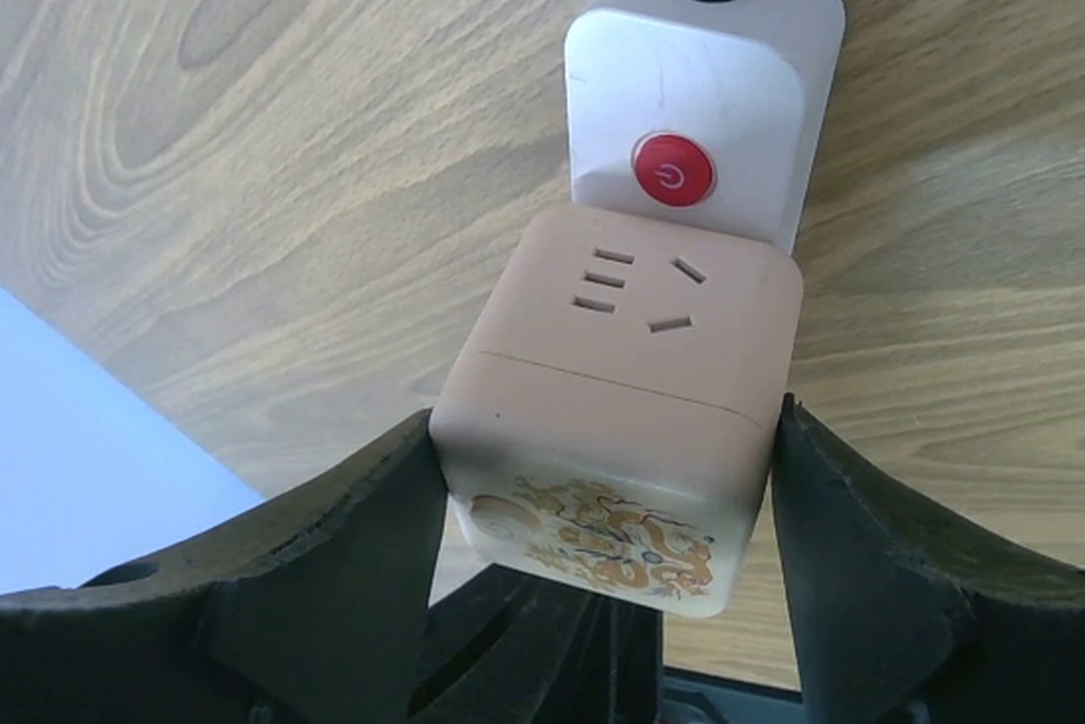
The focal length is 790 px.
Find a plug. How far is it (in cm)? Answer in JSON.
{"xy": [605, 413], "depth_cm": 12.9}
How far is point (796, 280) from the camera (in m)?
0.153
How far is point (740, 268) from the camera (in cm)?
15.0
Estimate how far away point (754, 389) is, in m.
0.133
